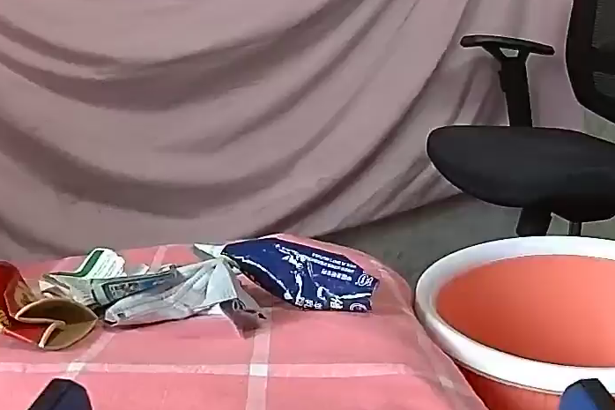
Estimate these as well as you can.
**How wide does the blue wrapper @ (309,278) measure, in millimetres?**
40

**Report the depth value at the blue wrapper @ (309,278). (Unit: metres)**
0.360

